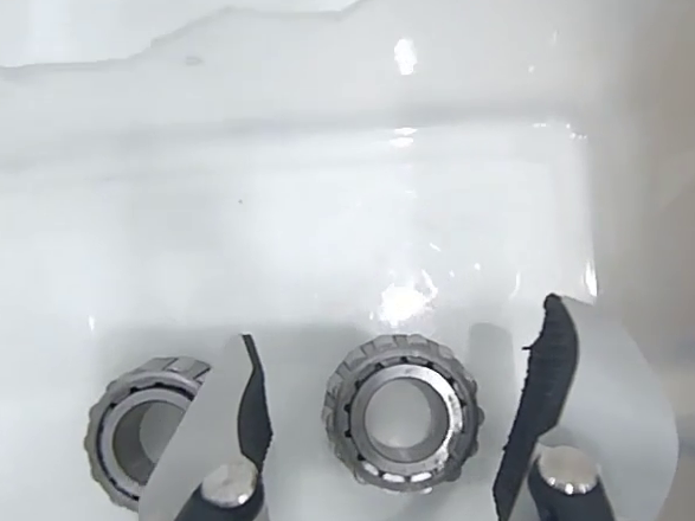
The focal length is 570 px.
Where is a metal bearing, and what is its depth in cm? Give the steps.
Pixel: (423, 456)
Endpoints: (323, 413), (481, 413)
Size in pixels = 481 - 323 = 158 px
Real size ~ 3.6 cm
Distance = focal length * real size / size in pixels = 570 * 3.6 / 158 = 13.0 cm
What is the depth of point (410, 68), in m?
0.14
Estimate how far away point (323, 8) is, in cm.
14.5
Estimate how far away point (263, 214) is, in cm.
14.4
